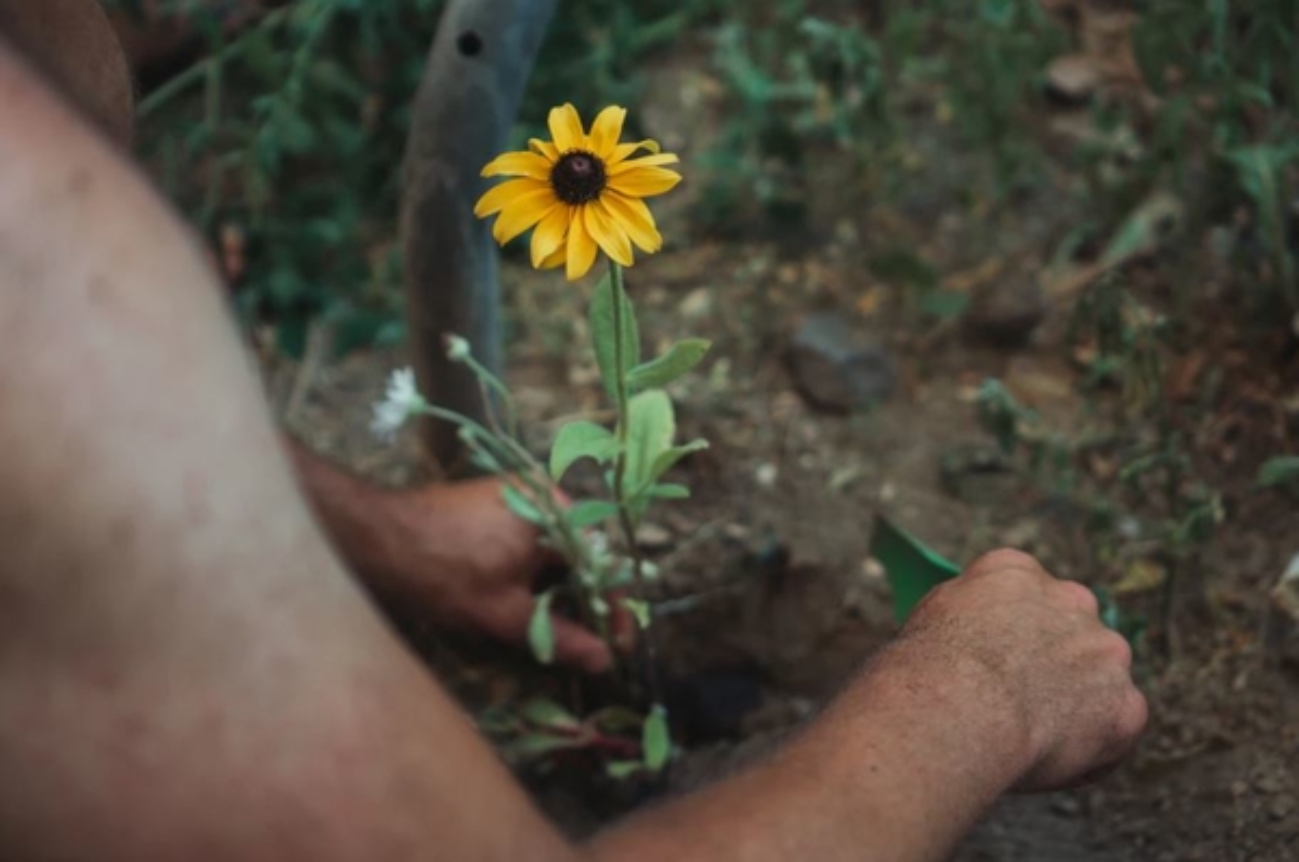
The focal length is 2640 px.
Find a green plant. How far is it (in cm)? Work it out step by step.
Pixel: (641, 436)
Edges: (570, 105), (615, 774)
Span in the image = sqrt((615 - 570)^2 + (774 - 105)^2) = 671 px
Physical span: about 28.6 cm
Depth = focal length * physical span / span in the image = 2640 * 28.6 / 671 = 112.5 cm
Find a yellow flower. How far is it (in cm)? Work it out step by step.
Pixel: (579, 193)
Edges: (475, 211), (678, 176)
Span in the image = sqrt((678 - 475)^2 + (211 - 176)^2) = 206 px
Physical span: about 8.3 cm
Depth = focal length * physical span / span in the image = 2640 * 8.3 / 206 = 106.4 cm
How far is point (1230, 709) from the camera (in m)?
1.259
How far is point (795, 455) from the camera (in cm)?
142.9
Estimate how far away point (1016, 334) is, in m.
1.474
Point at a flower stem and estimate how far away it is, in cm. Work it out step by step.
Pixel: (622, 477)
Edges: (609, 265), (652, 702)
Span in the image = sqrt((652 - 609)^2 + (702 - 265)^2) = 439 px
Physical span: about 20.5 cm
Depth = focal length * physical span / span in the image = 2640 * 20.5 / 439 = 123.3 cm
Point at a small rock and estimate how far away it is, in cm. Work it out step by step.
Pixel: (838, 364)
Edges: (797, 334), (886, 399)
Span in the image = sqrt((886 - 797)^2 + (399 - 334)^2) = 110 px
Physical span: about 6.0 cm
Depth = focal length * physical span / span in the image = 2640 * 6.0 / 110 = 144.0 cm
